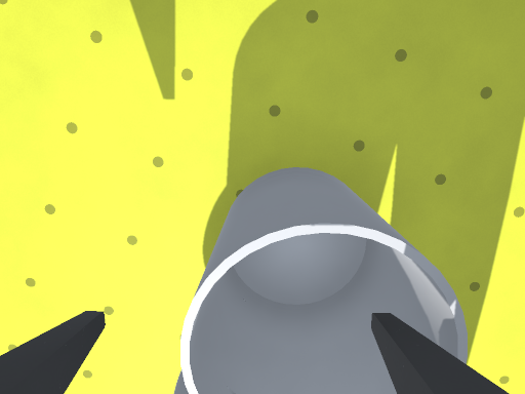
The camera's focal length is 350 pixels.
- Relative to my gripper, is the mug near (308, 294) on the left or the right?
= right
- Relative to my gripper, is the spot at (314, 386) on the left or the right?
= right
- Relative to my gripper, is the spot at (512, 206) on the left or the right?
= right
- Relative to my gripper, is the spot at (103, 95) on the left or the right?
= left
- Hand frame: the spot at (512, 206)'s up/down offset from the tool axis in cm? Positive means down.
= -2
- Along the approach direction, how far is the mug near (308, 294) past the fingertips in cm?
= 9
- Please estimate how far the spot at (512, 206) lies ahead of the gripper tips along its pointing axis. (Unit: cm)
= 10
